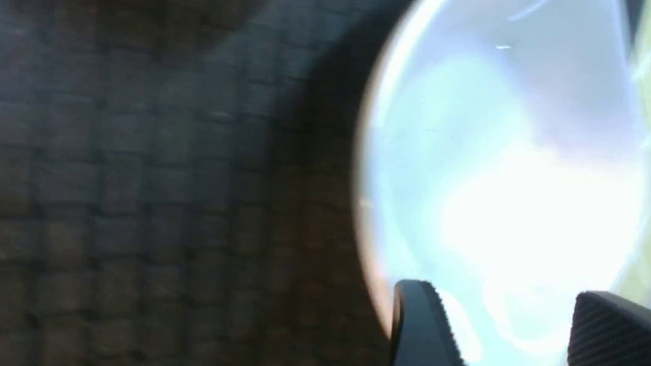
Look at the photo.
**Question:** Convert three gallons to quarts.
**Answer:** 12 quarts

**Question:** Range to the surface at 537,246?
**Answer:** 19.9cm.

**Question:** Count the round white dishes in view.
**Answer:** Just one

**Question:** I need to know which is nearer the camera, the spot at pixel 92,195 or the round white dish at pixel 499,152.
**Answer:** The spot at pixel 92,195.

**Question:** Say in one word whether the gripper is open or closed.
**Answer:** Open

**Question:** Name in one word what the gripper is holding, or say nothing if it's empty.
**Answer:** Nothing

